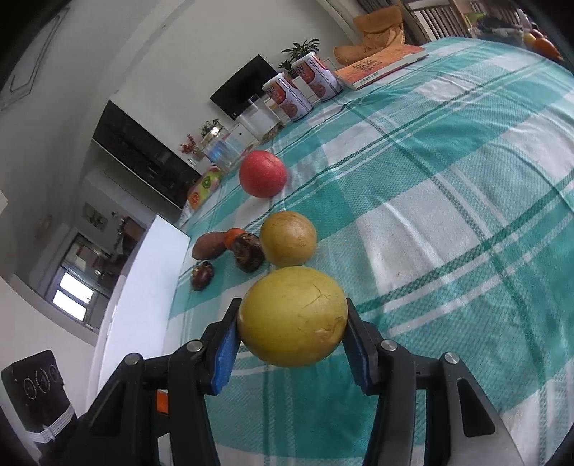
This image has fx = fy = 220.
What distance separates the point at (164,258) from the camera? [metres] Digits only.

0.39

What distance separates the point at (100,243) from the camera? [metres] Digits only.

3.92

What distance separates the point at (144,150) from the camera? [metres] Digits only.

2.58

What distance separates the point at (425,195) from the camera? [metres] Digits only.

0.15

What distance separates the point at (124,239) from the camera? [metres] Digits only.

3.42

